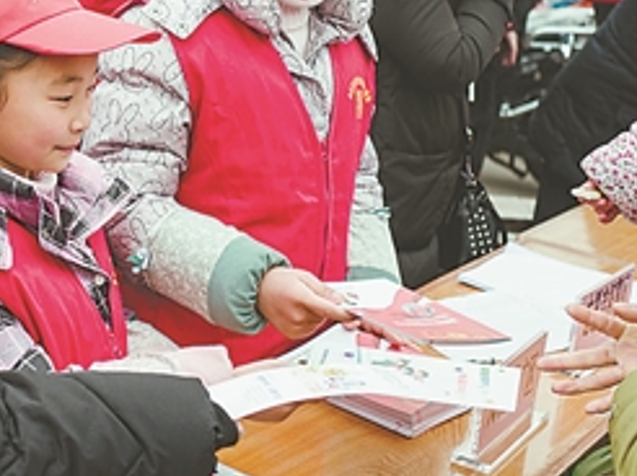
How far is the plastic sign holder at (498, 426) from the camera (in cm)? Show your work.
Edge pixels: (546, 335), (471, 470)
True span: about 22.8 cm
Apparent span = sqrt((546 - 471)^2 + (470 - 335)^2) = 154 px
Focal length: about 1270 px
Depth = focal length * true span / apparent span = 1270 * 22.8 / 154 = 188.0 cm
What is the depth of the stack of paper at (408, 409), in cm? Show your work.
Edge pixels: (333, 402), (510, 339)
True span: about 29.0 cm
Apparent span = sqrt((510 - 333)^2 + (402 - 339)^2) = 188 px
Depth = focal length * true span / apparent span = 1270 * 29.0 / 188 = 195.9 cm
